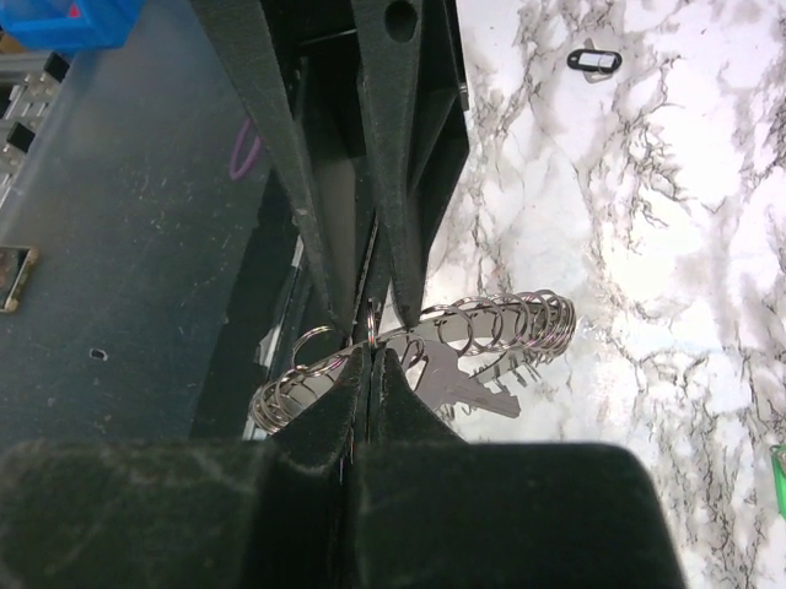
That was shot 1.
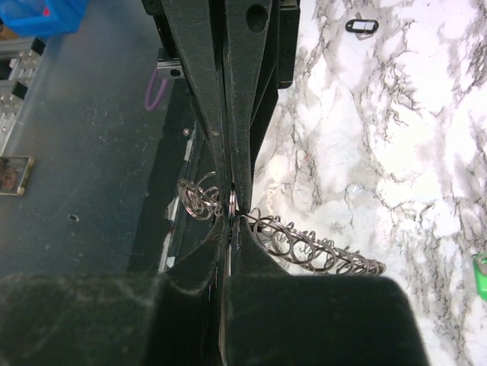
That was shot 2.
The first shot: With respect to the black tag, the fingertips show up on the left side of the frame.
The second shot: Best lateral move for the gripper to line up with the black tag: right.
